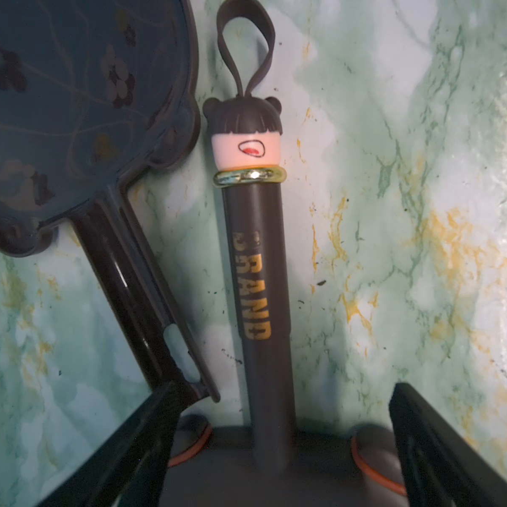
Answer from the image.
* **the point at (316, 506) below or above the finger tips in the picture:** Below.
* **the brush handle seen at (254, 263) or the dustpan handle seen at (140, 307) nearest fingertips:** The brush handle.
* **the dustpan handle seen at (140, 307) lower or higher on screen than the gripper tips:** Higher.
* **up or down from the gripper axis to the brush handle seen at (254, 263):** Up.
